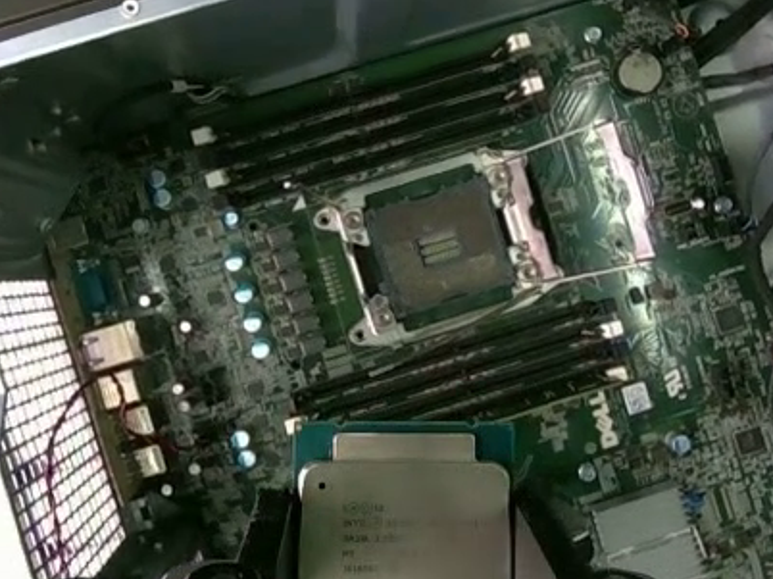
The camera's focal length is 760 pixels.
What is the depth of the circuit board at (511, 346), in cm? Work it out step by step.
Real span ≈ 28.1 cm
Edge pixels: (160, 438), (746, 286)
Apparent span = sqrt((746 - 160)^2 + (438 - 286)^2) = 605 px
Depth = focal length * real span / apparent span = 760 * 28.1 / 605 = 35.3 cm
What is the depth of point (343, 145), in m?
0.351
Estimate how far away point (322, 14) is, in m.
0.275
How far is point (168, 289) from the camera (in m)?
0.351
